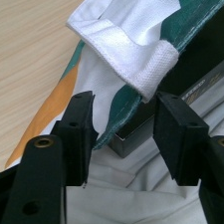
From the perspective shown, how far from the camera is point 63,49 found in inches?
11.95

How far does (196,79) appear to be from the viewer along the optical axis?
0.19 metres

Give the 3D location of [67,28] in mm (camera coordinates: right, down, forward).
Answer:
(-68, -127, 325)

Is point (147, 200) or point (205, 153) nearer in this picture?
point (205, 153)

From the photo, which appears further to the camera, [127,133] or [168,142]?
[127,133]

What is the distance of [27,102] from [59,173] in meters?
0.22

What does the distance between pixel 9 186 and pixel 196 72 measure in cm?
17.3

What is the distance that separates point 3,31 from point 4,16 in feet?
0.12

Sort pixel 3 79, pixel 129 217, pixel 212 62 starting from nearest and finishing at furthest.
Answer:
pixel 129 217
pixel 212 62
pixel 3 79

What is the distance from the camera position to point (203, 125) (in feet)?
0.26

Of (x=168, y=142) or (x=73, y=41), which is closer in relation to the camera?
(x=168, y=142)

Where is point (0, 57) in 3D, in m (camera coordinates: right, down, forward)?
(-0.161, -0.079, 0.309)

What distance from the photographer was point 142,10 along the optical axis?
153 millimetres

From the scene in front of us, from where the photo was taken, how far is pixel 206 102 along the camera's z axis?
23.5 cm

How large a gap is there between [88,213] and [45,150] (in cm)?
11.7

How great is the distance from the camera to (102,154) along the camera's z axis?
0.717 ft

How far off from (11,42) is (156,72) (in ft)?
0.91

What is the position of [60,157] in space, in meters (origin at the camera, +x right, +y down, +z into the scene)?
(-0.016, 0.014, 0.067)

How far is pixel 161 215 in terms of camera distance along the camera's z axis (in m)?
0.16

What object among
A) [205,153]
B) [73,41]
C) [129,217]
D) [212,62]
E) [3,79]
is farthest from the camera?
[73,41]

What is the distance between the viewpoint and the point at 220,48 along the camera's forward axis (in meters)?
0.20

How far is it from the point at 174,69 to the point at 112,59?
0.274 ft

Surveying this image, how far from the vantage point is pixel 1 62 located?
0.997 feet
